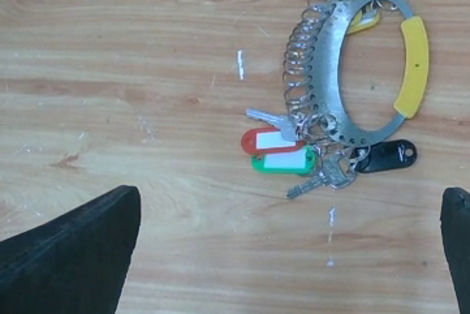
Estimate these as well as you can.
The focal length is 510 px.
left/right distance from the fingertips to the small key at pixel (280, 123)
left 1.6 cm
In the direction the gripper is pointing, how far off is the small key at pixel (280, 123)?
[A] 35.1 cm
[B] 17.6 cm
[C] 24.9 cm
B
